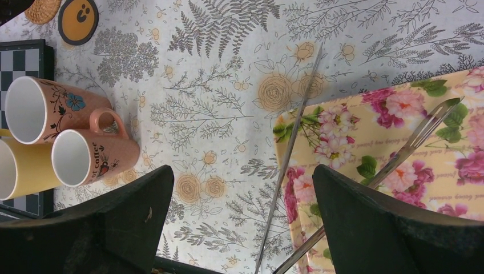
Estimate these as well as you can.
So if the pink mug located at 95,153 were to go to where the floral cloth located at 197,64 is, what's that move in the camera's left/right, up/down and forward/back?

right 112 millimetres; up 116 millimetres; forward 38 millimetres

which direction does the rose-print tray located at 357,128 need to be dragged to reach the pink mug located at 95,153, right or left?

left

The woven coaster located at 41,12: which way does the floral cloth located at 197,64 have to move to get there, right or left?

left

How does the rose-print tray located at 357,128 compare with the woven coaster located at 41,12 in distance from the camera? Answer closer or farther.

closer

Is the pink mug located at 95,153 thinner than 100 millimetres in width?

yes

